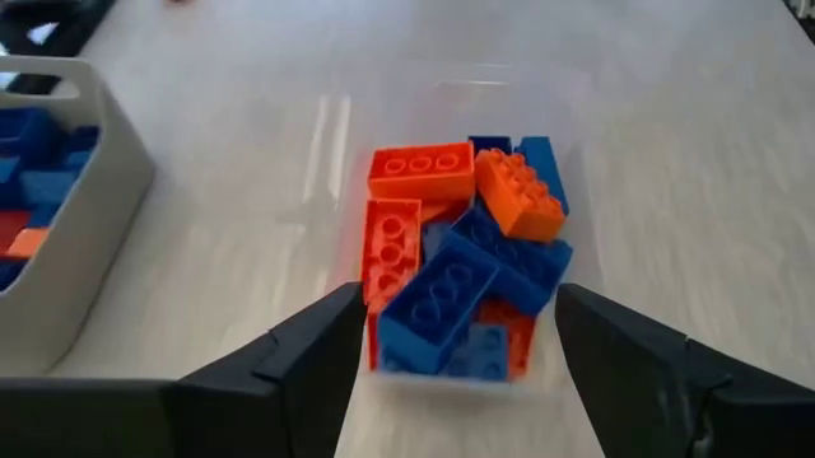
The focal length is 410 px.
**Tell me how long the orange brick seen at (527, 211) is, end to end. In m, please. A rough figure will do. Leave out the unit.**
0.07

**Set the gripper width for the blue block seen at (425, 317): how wide is it? In m, please. A rough figure will do. Leave out the unit.**
0.03

**check: width of the orange brick seen at (527, 211) < 0.062 m?**
yes

